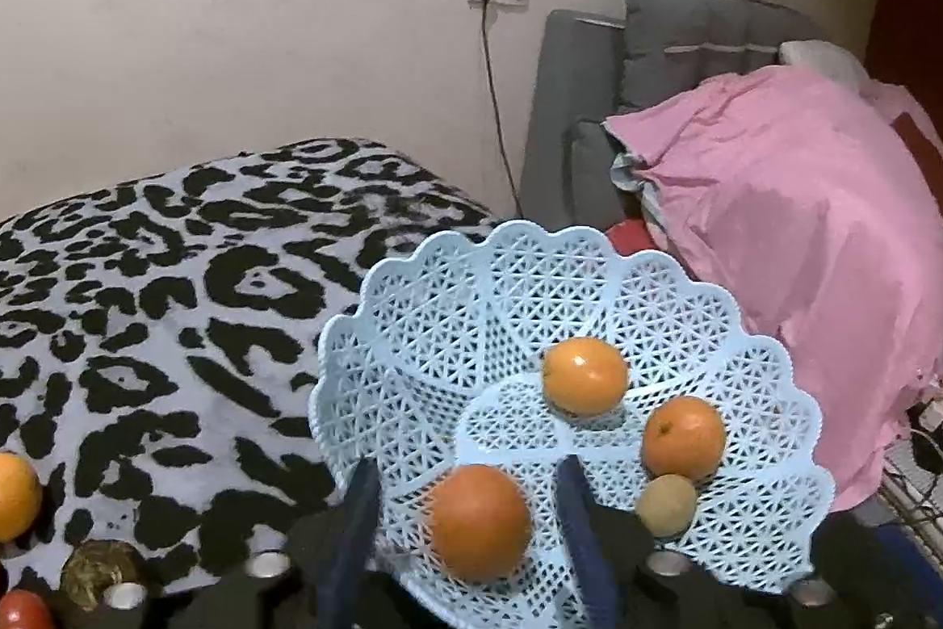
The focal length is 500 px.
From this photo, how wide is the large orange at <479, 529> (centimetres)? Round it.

3 centimetres.

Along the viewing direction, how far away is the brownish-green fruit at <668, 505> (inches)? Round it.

7 inches.

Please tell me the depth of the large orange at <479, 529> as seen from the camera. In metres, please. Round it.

0.14 metres.

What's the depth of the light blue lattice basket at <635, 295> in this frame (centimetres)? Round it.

26 centimetres.

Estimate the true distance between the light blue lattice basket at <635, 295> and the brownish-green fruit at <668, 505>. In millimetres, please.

122 millimetres.

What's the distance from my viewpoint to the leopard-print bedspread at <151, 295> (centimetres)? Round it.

26 centimetres.

